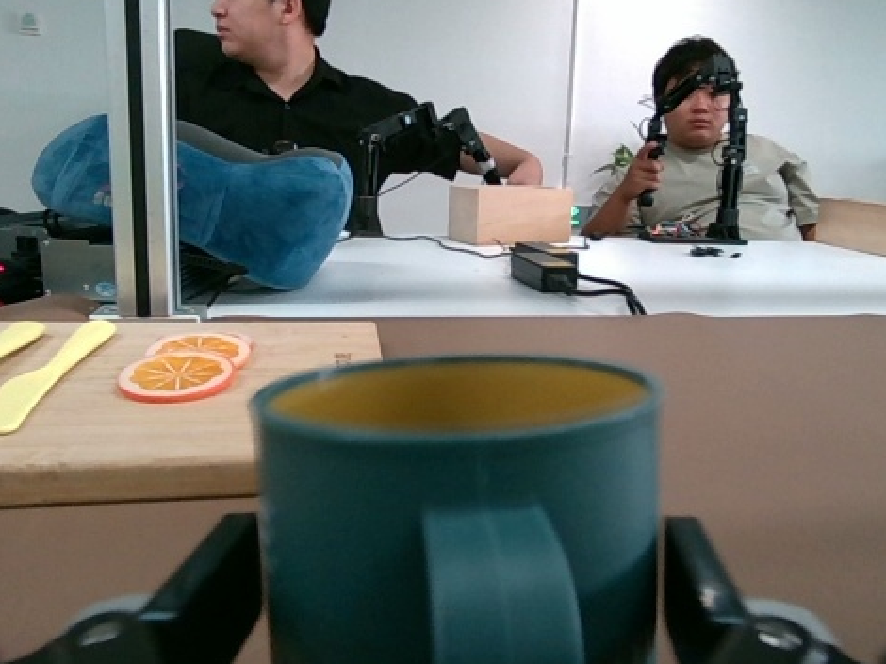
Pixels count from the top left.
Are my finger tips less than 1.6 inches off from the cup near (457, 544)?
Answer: No
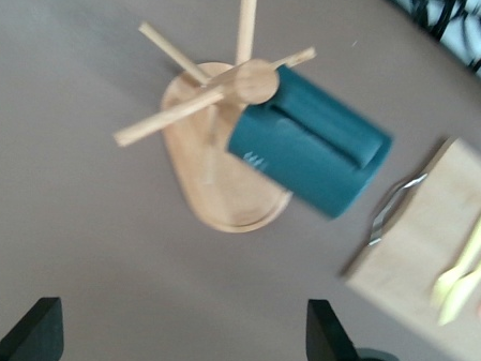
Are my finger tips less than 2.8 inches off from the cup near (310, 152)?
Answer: No
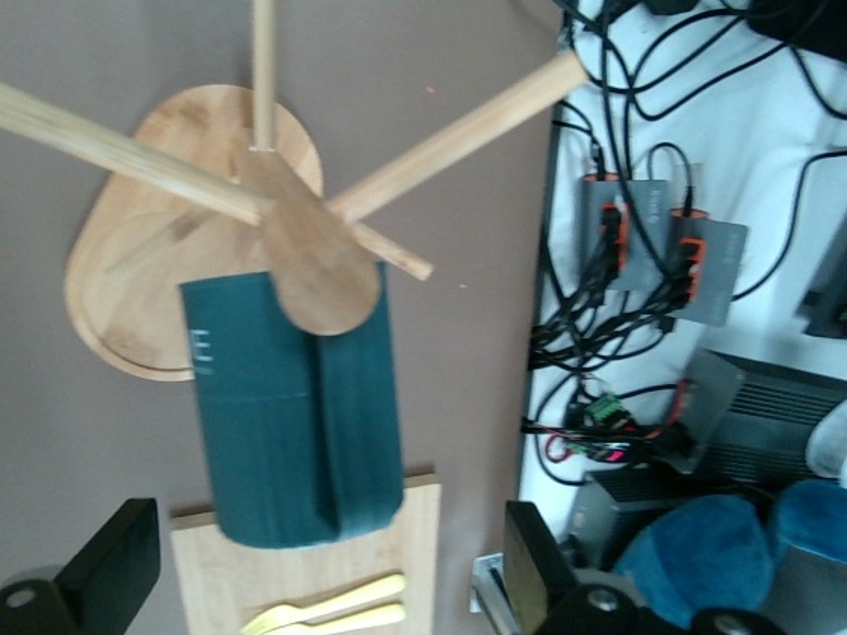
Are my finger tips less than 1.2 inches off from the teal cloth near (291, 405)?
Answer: No
